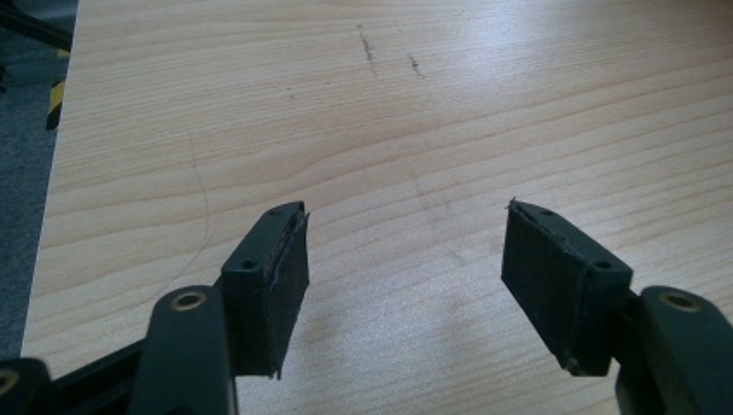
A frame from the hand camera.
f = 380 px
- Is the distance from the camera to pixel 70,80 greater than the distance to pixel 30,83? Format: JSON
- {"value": false}
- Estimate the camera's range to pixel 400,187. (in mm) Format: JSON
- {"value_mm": 168}
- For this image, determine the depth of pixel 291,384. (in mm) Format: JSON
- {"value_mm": 121}
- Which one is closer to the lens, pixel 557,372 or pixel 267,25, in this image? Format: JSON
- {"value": "pixel 557,372"}
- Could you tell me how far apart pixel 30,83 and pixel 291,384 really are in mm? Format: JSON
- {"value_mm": 1399}
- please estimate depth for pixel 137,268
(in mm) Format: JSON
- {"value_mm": 138}
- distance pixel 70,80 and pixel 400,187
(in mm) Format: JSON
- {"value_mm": 175}
